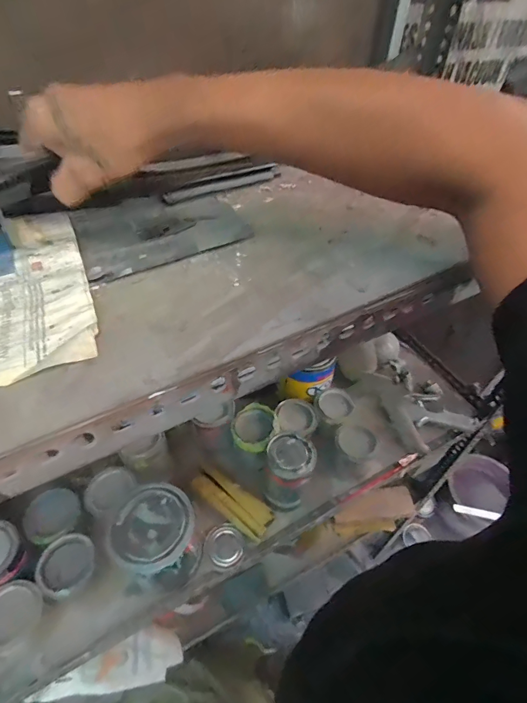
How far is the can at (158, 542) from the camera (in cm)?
50.5
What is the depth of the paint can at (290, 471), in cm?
58.7
